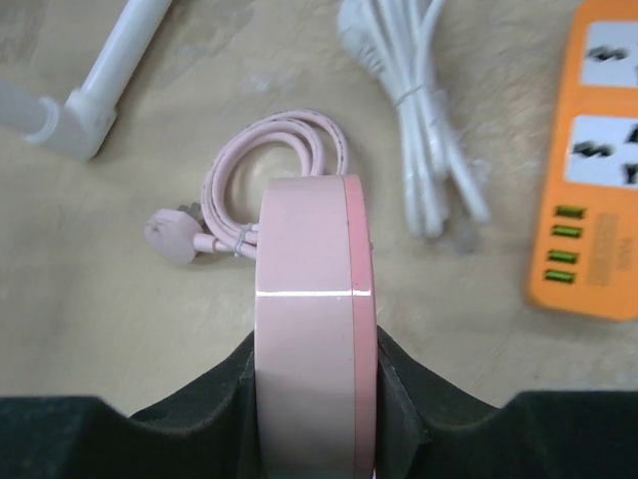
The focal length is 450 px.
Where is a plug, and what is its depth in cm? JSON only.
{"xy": [175, 234], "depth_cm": 27.6}
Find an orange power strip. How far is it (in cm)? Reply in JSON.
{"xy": [590, 277], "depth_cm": 20.4}
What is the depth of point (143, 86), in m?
0.346
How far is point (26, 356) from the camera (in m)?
0.343
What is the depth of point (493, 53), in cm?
26.4
